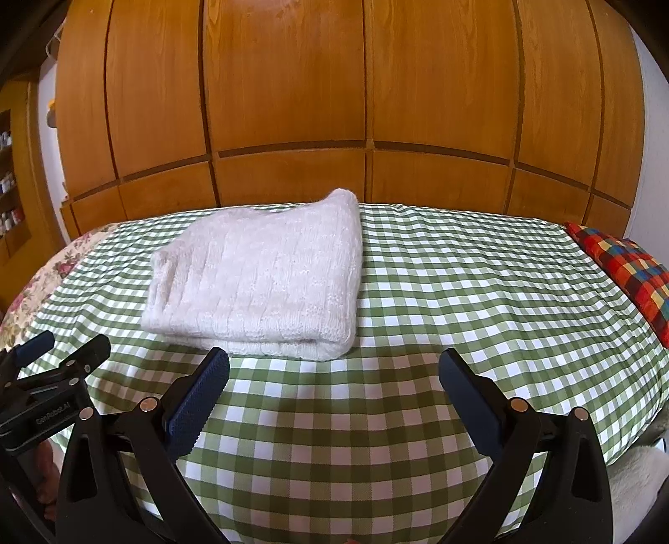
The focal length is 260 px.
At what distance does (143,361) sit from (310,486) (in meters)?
0.209

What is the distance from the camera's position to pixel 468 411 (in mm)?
75

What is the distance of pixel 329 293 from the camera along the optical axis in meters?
0.223

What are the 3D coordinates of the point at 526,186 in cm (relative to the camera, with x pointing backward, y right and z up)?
(-54.5, 53.1, 26.0)

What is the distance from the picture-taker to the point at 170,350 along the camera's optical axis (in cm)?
22.3

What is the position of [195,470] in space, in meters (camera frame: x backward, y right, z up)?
(-0.131, -0.105, -0.143)

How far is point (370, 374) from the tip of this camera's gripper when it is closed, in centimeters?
10.0

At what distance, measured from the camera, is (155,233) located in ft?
1.577

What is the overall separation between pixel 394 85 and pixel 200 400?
2.016 ft

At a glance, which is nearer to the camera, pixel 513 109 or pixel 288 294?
pixel 288 294

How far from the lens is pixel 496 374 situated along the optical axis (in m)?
0.200

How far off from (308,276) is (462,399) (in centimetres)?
17.9

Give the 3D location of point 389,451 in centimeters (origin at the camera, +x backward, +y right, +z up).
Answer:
(-15.5, 3.9, -12.6)

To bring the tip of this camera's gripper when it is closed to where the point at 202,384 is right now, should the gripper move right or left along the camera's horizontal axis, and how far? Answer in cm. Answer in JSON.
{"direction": "left", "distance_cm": 4.9}

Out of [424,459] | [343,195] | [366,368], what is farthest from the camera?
[343,195]

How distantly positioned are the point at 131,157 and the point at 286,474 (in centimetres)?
84.7

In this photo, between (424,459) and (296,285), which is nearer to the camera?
(424,459)

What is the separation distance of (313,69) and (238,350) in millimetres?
557

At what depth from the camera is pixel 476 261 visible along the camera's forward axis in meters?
0.357

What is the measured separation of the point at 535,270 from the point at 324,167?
500 mm

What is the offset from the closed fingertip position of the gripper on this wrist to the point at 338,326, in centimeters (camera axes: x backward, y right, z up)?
(-7.4, 0.0, -0.1)

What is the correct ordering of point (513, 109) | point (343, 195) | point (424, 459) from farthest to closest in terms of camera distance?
point (513, 109) > point (343, 195) > point (424, 459)

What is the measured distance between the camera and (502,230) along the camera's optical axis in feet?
1.535

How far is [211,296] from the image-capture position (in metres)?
0.234

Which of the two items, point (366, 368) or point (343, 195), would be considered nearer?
point (366, 368)

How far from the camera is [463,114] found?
458 millimetres

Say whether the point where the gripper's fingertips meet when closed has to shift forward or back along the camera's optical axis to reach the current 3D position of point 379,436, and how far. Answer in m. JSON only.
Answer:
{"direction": "forward", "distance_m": 0.037}
